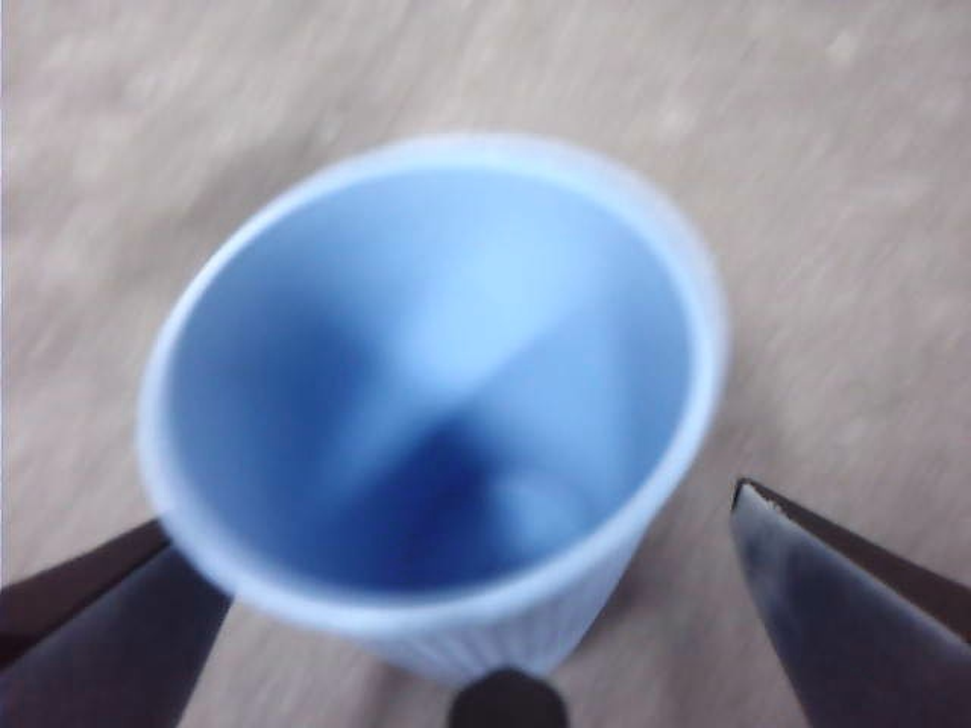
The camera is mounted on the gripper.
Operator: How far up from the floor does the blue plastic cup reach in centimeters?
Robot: 10.8 centimeters
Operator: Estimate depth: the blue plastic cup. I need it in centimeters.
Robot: 15.8 centimeters
